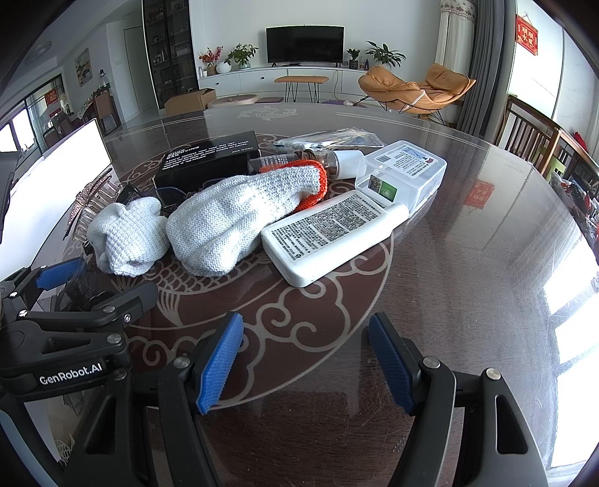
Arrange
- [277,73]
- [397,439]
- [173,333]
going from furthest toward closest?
[277,73] → [173,333] → [397,439]

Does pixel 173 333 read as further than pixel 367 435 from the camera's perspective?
Yes

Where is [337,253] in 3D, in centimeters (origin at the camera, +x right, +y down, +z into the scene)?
(2.5, 0.0, 15.9)

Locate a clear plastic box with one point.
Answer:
[404, 172]

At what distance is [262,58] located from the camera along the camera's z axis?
2001 millimetres

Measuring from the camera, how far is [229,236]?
0.478 ft

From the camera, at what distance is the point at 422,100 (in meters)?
1.12

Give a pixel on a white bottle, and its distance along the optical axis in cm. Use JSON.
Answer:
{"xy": [330, 232], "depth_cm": 16.8}

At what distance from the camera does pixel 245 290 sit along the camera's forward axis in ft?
0.52

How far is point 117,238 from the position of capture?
0.13 m

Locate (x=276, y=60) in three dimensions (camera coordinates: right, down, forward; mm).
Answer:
(-284, -2230, 1975)

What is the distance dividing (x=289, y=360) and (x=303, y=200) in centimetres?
11.8

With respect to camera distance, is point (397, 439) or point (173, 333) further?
point (173, 333)

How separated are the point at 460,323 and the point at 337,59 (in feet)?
9.30

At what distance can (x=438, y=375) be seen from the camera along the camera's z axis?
65 mm

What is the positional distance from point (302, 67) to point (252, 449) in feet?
9.65

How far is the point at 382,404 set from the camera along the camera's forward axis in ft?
0.35

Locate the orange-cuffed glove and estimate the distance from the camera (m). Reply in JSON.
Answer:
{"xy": [240, 221], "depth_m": 0.151}

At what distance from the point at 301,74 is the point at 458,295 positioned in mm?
2836

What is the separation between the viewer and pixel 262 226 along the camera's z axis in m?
0.16
